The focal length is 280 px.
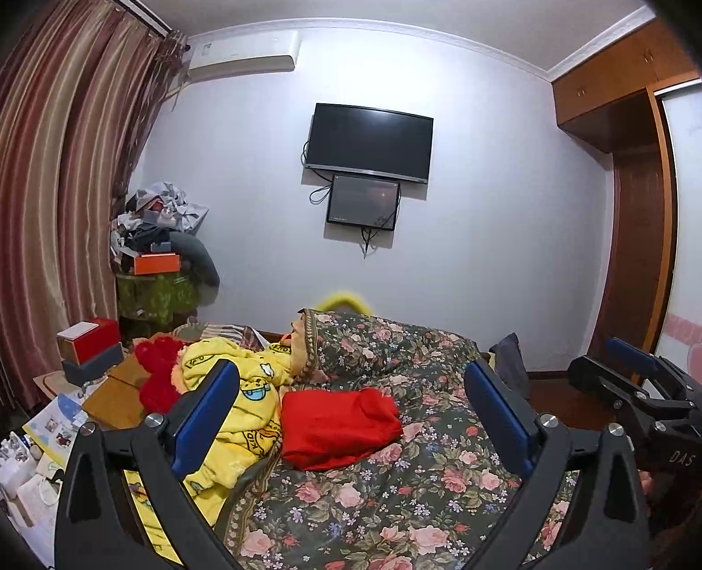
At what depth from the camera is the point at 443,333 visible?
1.033 meters

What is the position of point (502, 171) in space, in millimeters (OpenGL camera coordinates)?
(1015, 758, -1540)

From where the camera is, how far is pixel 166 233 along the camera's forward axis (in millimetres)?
1299

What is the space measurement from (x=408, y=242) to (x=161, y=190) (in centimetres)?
161.4

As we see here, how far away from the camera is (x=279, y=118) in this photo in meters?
1.499

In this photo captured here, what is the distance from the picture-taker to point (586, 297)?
66.80 inches

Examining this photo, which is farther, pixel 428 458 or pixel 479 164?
pixel 479 164

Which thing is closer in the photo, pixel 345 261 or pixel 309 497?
pixel 309 497

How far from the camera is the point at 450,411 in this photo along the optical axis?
0.540m

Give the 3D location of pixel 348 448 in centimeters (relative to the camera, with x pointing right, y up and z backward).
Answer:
(-0.4, -31.3, -46.5)

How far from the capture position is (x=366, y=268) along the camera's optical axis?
5.533 ft

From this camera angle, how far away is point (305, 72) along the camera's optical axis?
1426 mm

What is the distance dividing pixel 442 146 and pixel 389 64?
0.695 metres

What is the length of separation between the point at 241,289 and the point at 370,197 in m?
1.009

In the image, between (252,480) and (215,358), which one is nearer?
(252,480)

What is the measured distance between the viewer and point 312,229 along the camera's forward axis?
1.643 meters

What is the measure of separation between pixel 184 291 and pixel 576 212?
2.856 metres

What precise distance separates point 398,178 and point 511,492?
1.544 meters

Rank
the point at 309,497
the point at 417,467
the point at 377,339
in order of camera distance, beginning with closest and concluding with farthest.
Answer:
1. the point at 309,497
2. the point at 417,467
3. the point at 377,339

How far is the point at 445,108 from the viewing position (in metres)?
1.464

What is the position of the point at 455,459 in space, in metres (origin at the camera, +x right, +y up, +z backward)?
(0.195, -0.327, -0.416)

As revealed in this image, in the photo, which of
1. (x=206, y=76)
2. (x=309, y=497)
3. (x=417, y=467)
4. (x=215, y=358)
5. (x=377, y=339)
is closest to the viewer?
(x=309, y=497)

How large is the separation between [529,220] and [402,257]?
969 millimetres
